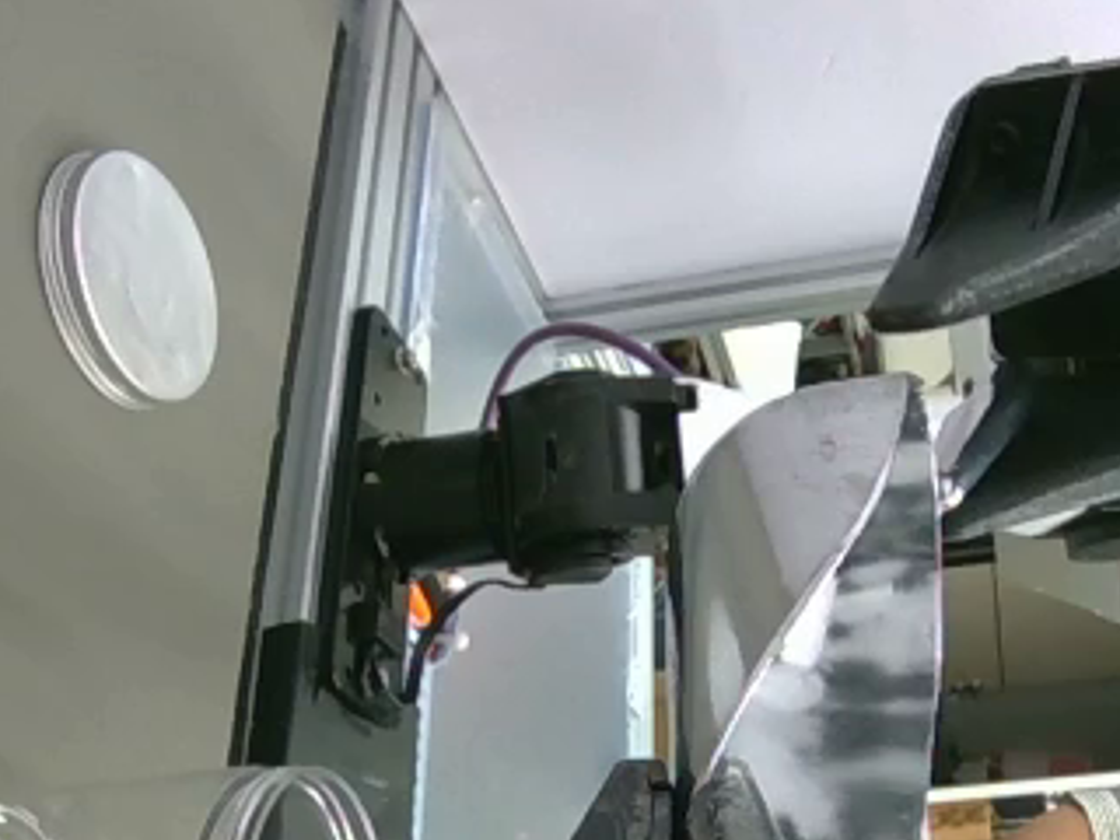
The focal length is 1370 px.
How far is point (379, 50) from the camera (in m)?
0.713
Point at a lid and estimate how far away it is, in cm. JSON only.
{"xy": [131, 285], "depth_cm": 45.9}
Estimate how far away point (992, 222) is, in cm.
25.0
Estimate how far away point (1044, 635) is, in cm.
396.6
